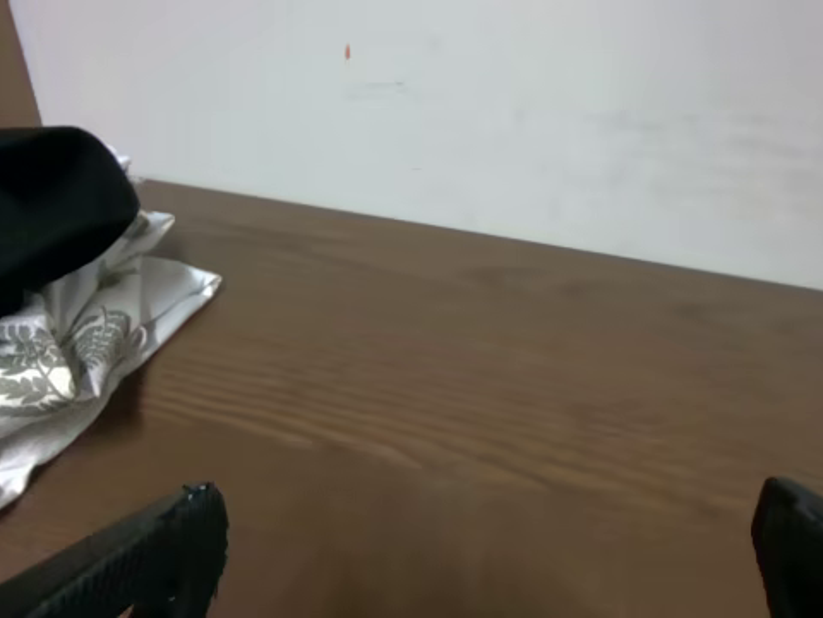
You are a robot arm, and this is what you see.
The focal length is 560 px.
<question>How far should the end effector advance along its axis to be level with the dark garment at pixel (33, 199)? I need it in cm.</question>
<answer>20.6 cm</answer>
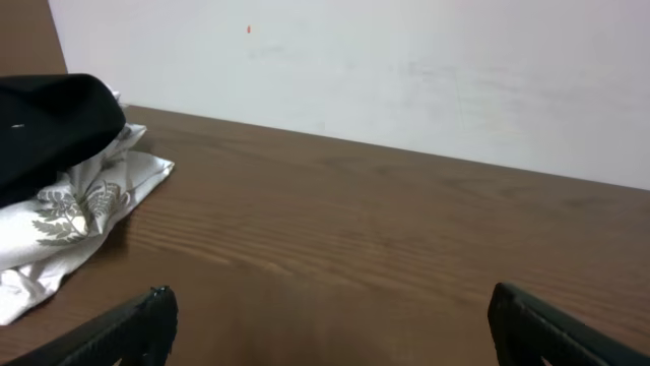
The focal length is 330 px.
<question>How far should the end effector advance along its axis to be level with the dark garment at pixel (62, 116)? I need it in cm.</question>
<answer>20.7 cm</answer>
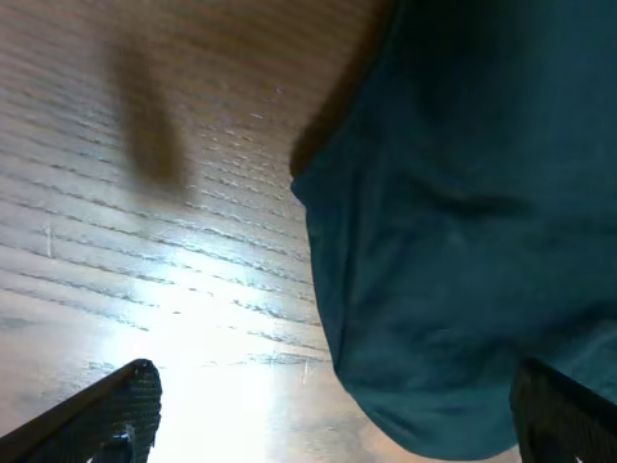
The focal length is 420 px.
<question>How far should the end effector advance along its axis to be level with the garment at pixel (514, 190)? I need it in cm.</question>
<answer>8.4 cm</answer>
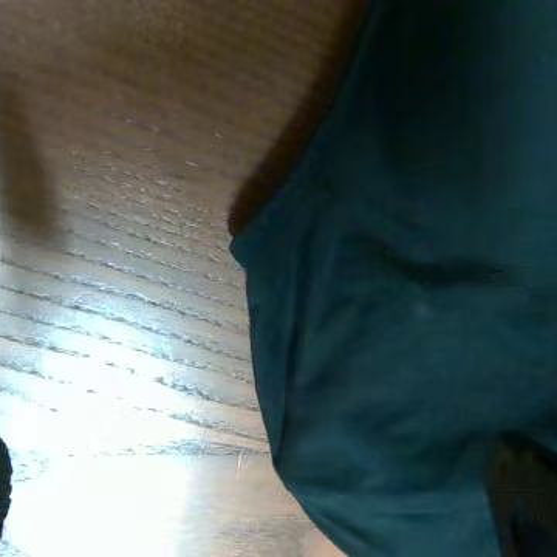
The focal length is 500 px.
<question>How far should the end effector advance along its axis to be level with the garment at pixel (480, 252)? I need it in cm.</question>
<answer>8.1 cm</answer>
